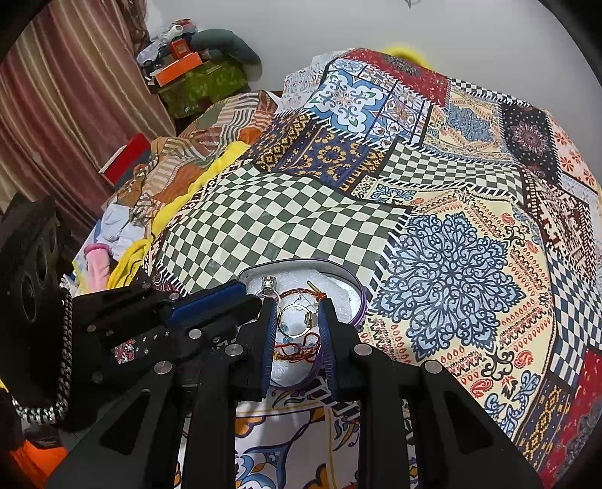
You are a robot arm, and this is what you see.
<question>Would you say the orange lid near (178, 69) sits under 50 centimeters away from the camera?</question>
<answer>no</answer>
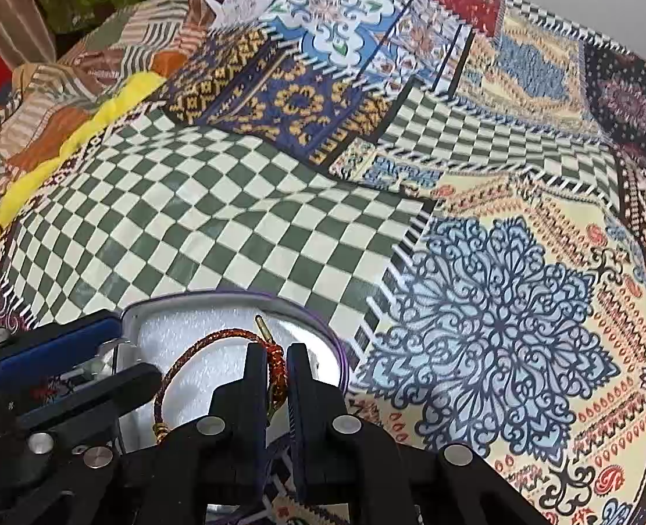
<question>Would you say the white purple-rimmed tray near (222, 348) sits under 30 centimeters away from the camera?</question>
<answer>yes</answer>
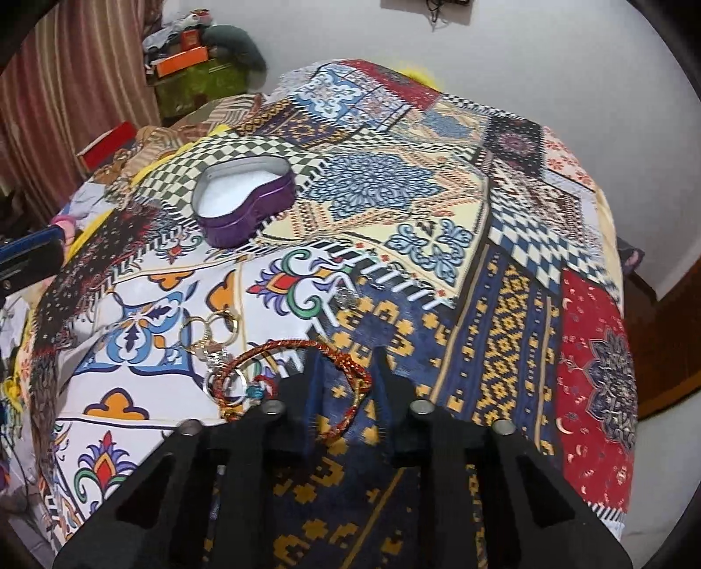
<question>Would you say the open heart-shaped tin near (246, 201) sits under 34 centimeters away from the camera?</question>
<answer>yes</answer>
